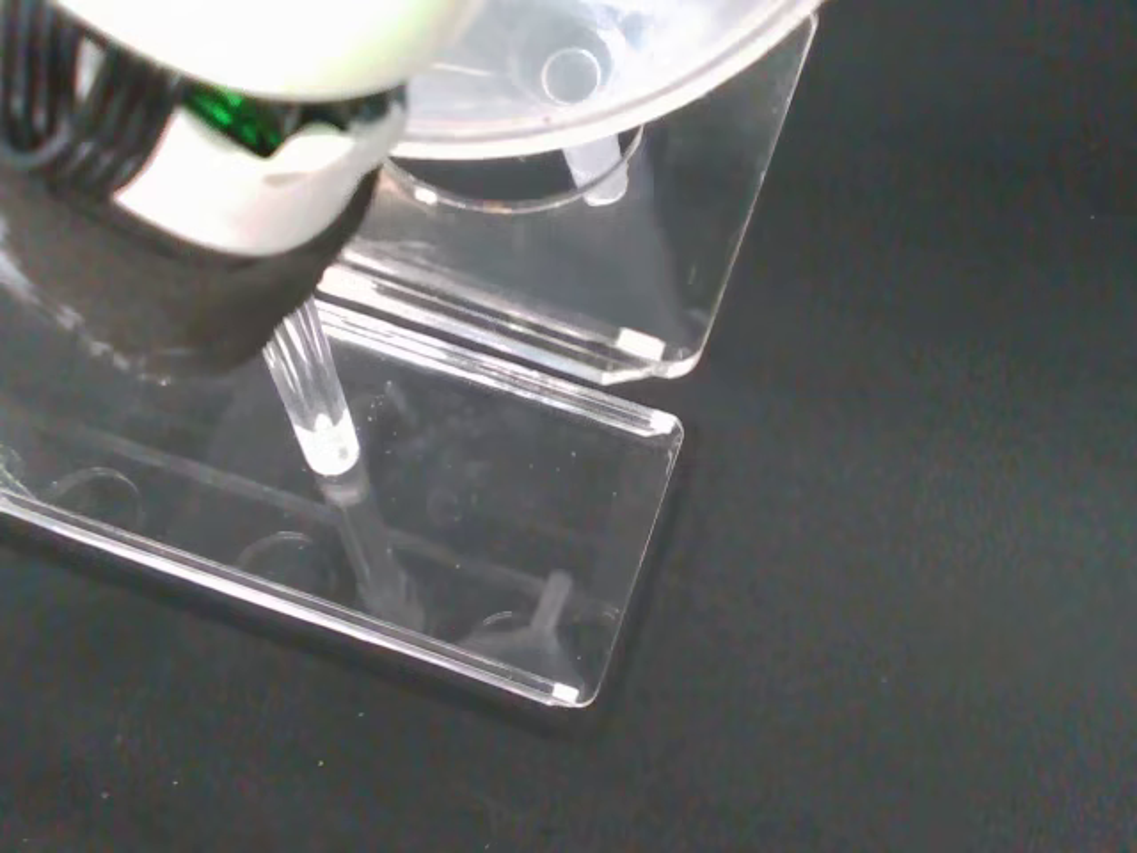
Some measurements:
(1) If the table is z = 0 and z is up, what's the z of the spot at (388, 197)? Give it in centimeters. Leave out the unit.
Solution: 17.7
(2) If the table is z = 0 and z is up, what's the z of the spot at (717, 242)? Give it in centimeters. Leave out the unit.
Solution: 17.8
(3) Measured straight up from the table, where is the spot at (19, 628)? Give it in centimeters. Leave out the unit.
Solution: 0.0
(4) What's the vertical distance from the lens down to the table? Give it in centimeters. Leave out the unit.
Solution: 30.8
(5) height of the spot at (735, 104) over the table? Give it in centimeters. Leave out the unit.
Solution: 17.9
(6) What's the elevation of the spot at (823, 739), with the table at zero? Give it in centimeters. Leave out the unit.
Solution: 0.0
